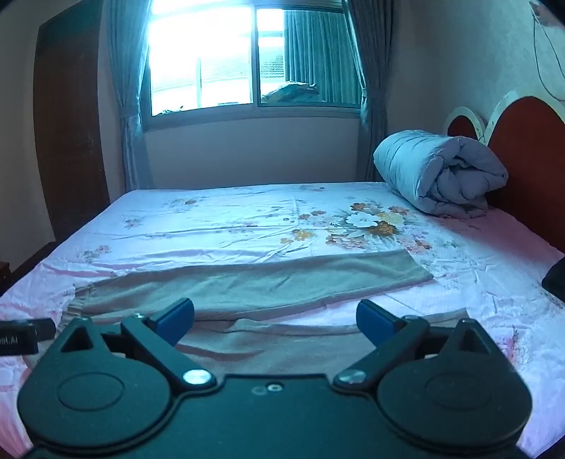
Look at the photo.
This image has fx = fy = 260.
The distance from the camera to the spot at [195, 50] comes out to 154 cm.
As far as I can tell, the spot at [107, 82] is 141 cm from the camera.
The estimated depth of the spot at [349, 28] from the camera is 137 cm.
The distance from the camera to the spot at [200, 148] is 170 cm.
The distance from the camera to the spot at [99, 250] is 74 cm.
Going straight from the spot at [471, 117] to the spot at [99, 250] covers 178 cm.
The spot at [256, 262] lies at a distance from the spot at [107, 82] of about 190 cm.
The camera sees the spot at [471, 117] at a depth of 99 cm.
